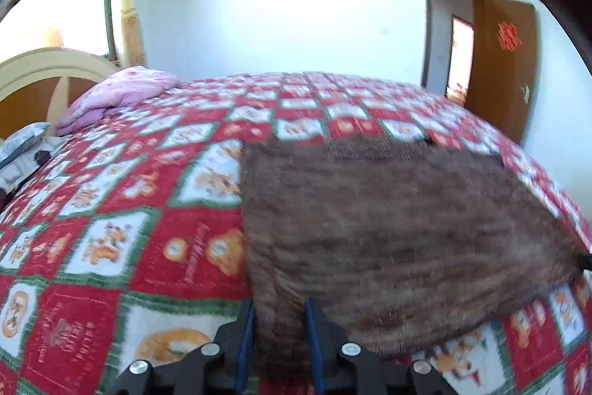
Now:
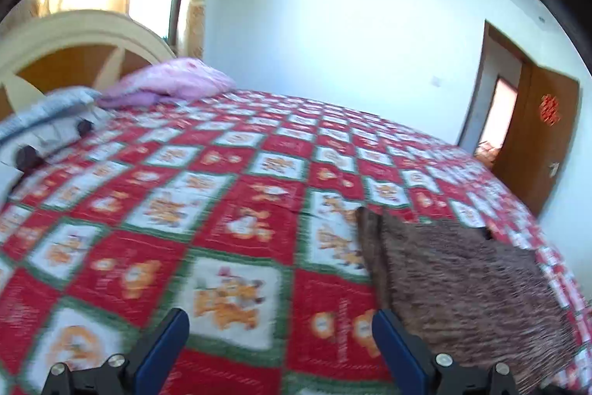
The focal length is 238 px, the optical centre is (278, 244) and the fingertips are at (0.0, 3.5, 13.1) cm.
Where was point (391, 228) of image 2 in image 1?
[274, 151]
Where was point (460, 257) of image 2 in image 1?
[368, 162]
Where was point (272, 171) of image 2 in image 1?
[179, 140]
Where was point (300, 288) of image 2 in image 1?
[162, 223]
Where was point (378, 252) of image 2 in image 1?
[250, 175]
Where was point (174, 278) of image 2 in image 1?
[77, 240]
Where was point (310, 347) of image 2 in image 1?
[156, 270]
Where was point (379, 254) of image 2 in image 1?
[250, 177]
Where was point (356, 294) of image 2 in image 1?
[220, 218]
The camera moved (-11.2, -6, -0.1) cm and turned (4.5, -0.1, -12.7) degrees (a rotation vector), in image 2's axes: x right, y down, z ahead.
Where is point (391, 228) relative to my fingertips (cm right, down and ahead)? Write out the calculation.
In image 1: (274, 151)
Lens distortion: too large to triangulate
Depth ≈ 25.8 cm
Right of the camera ≈ 13.4 cm
Down from the camera ≈ -1.8 cm
Offset = (right, down, depth) - fingertips = (13.4, -1.8, 25.8) - (0.0, 3.5, 13.1) = (13.4, -5.3, 12.7) cm
Would the fingertips close on that exact spot? no
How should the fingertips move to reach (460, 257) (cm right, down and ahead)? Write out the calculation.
In image 1: (368, 162)
Lens distortion: too large to triangulate
Depth ≈ 23.7 cm
Right of the camera ≈ 23.1 cm
Down from the camera ≈ 1.7 cm
Offset = (right, down, depth) - fingertips = (23.1, 1.7, 23.7) - (0.0, 3.5, 13.1) = (23.1, -1.8, 10.6) cm
Would the fingertips close on that exact spot? no
